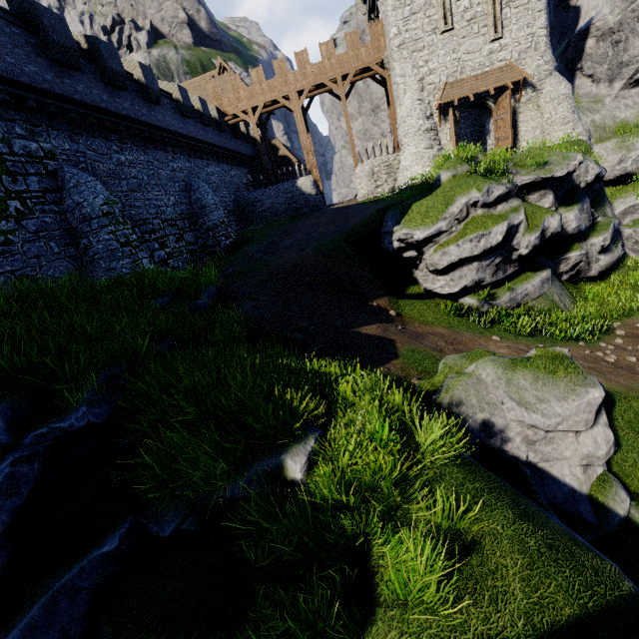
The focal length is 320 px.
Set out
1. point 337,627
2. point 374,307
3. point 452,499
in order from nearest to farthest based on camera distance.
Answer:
point 337,627 → point 452,499 → point 374,307

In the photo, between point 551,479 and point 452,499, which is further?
point 551,479

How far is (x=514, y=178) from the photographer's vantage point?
15.3 metres

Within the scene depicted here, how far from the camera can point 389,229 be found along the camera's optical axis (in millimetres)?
14656

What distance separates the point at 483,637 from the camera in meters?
2.96

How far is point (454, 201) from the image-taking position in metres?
13.4

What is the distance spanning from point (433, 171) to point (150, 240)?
51.5 ft

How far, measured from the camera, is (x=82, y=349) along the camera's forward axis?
5816mm

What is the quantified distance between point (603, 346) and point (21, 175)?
22205mm

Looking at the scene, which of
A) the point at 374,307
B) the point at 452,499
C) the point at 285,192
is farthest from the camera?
the point at 285,192

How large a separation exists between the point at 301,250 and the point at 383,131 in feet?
157

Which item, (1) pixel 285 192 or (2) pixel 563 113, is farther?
(1) pixel 285 192

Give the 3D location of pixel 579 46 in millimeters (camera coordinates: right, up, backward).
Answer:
(22120, 23223, -27172)

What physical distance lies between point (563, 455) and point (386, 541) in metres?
4.92

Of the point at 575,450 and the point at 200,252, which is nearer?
the point at 575,450

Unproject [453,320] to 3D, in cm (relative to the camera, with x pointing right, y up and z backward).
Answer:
(583, -7, -1387)

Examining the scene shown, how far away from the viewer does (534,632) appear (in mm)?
2967

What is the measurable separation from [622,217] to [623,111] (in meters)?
8.87

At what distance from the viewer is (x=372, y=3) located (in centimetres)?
2584

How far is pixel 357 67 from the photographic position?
25.7 metres

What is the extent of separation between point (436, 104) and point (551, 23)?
3214cm

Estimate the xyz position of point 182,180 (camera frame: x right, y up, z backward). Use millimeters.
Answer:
(-9312, 9448, -21672)

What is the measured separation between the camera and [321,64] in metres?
26.0
